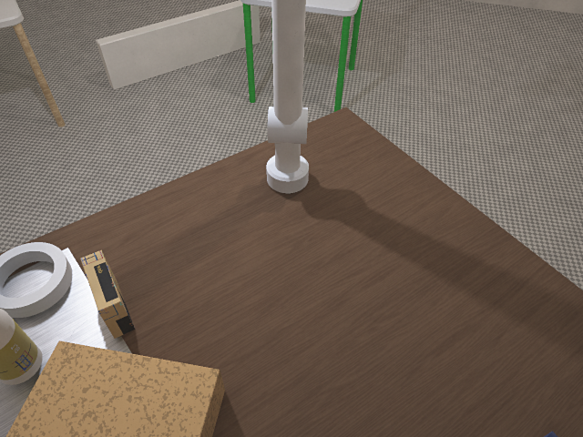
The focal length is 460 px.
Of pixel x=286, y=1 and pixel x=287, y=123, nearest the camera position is pixel x=286, y=1.
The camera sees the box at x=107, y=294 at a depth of 54.5cm.
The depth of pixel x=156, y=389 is 48.1cm.
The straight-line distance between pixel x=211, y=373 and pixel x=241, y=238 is 24.2cm.
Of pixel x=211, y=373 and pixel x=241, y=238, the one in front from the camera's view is pixel x=211, y=373.
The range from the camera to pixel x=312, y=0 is 166.2cm.
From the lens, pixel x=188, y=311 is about 61.0cm away.
